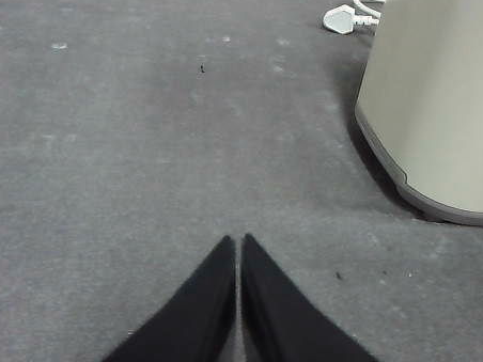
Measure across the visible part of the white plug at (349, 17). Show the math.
Real size ≈ 3.3 cm
Edge pixels: (345, 4), (353, 30)
Apparent size = √((353 − 345)² + (30 − 4)²) = 27 px
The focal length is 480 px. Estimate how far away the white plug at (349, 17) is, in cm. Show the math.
Depth = focal length × real size / apparent size = 480 × 3.3 / 27 = 58.7 cm
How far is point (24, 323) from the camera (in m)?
0.23
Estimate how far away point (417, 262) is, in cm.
29.2
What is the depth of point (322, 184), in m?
0.35
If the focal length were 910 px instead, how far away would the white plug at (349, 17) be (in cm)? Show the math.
Depth = focal length × real size / apparent size = 910 × 3.3 / 27 = 111.2 cm
